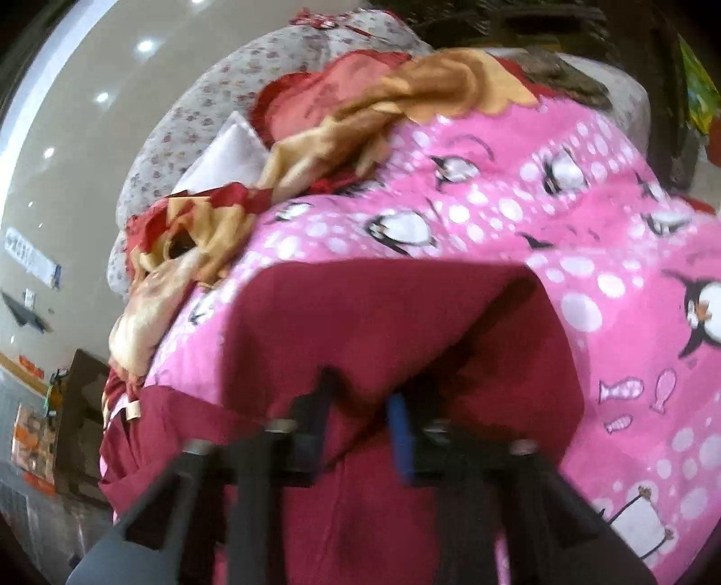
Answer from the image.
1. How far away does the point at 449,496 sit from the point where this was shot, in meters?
From the lens, the point at 449,496 is about 0.051 meters away.
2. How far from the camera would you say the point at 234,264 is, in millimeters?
The estimated depth of the point at 234,264 from the camera is 233 millimeters.
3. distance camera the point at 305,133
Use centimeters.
The distance between the lens and the point at 305,133 is 26.5 centimeters.
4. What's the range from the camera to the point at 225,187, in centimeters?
The z-distance from the camera to the point at 225,187 is 27.7 centimeters.
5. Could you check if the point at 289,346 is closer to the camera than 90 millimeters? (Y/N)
N
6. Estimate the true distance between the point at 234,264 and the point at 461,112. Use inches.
The vector from the point at 234,264 to the point at 461,112 has a length of 10.0 inches.
